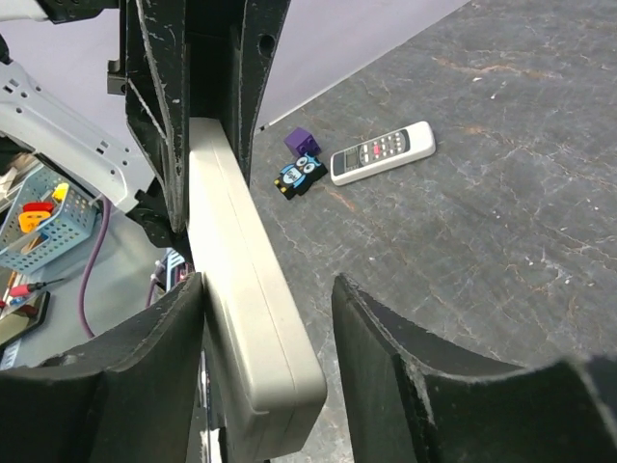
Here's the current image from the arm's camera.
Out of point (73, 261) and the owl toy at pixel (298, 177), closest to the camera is the owl toy at pixel (298, 177).
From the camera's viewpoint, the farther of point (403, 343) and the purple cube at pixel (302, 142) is the purple cube at pixel (302, 142).
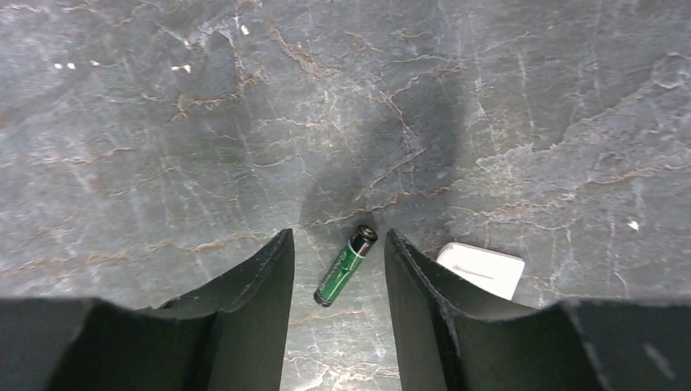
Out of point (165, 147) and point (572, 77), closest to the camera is point (572, 77).
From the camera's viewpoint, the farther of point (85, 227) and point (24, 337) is point (85, 227).
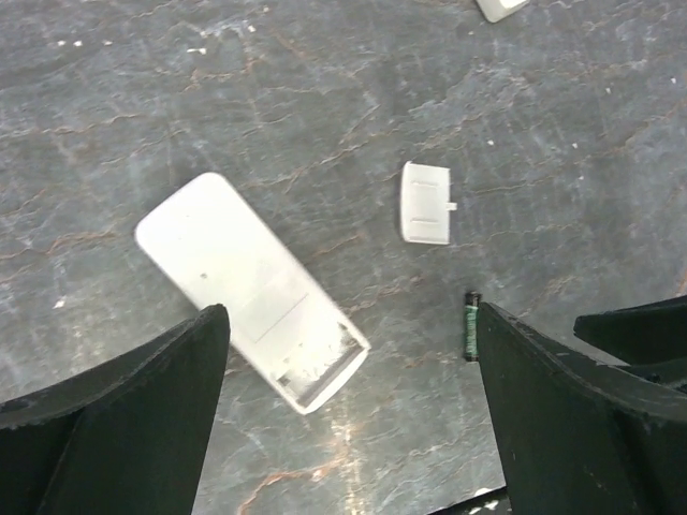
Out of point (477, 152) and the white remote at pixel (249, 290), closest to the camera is the white remote at pixel (249, 290).
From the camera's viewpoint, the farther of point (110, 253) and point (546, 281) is point (546, 281).
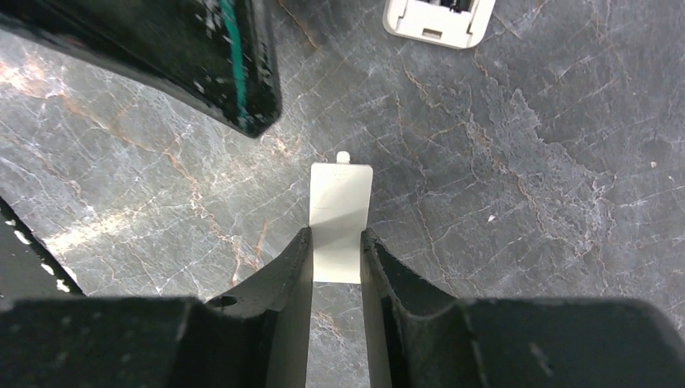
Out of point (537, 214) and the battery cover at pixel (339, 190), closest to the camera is the battery cover at pixel (339, 190).
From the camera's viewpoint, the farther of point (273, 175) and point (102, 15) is point (273, 175).
